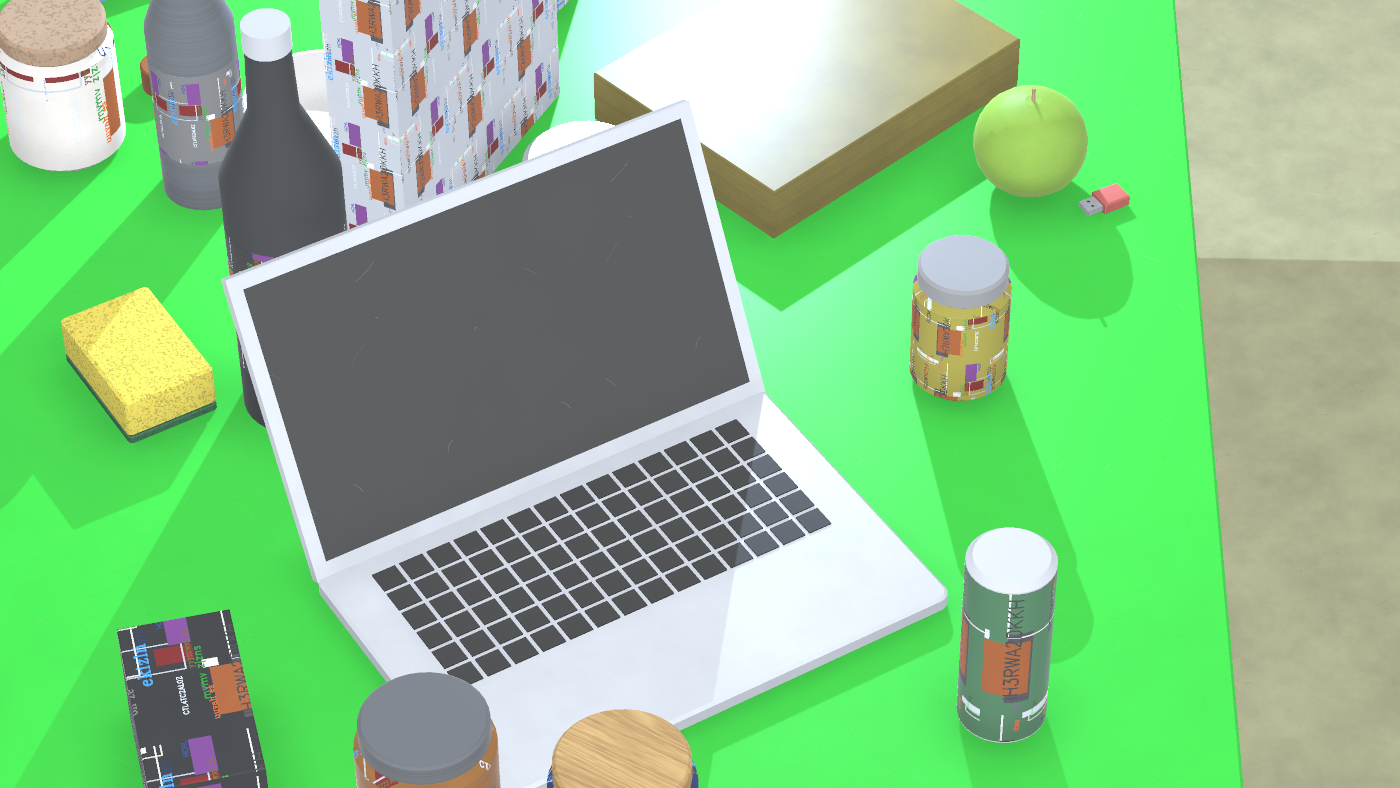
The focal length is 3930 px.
Would you say the can at [1006, 634] or the plug at [1105, 200] is farther from the camera?
plug
camera to the jar at [960, 318] distance pls
In feet, please. Leave out the unit.
8.1
Find the distance between the sponge at [139, 364] and the camera. In feet, please. Leave out the unit.
8.2
Find the distance between the point at [471, 597] and the camera. In feet, please. Leave out the unit.
7.8
What is the depth value of the point at [150, 327]? In feet, please. Leave out the unit.
8.3
The plug at [1105, 200] and the sponge at [139, 364]: distance? In feet, please. Leave out the unit.
2.2
